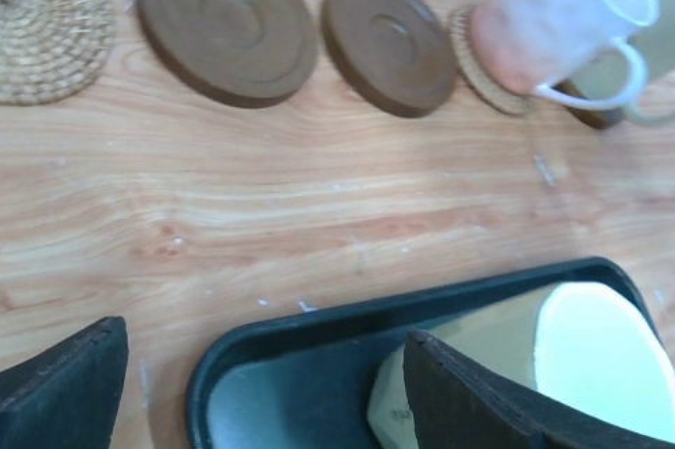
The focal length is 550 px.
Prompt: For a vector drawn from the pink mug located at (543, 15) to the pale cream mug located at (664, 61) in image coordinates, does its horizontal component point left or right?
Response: right

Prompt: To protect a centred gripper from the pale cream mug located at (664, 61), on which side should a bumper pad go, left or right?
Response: right

